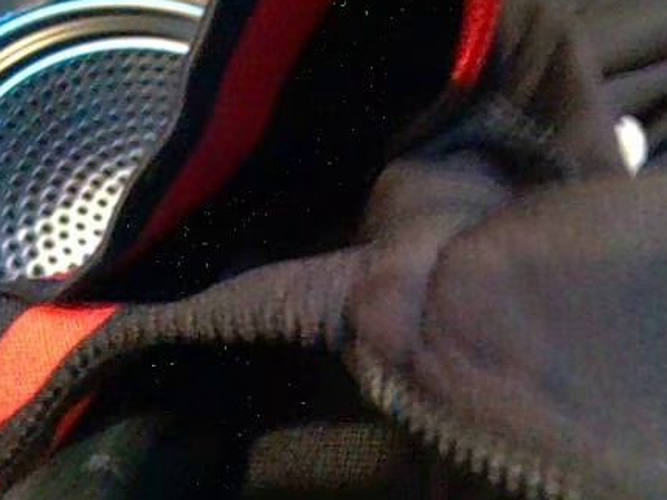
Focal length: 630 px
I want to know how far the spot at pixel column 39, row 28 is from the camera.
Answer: approx. 54.0 centimeters
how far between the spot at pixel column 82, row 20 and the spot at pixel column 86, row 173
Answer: approx. 12.3 centimeters
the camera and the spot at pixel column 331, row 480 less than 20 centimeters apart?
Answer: yes
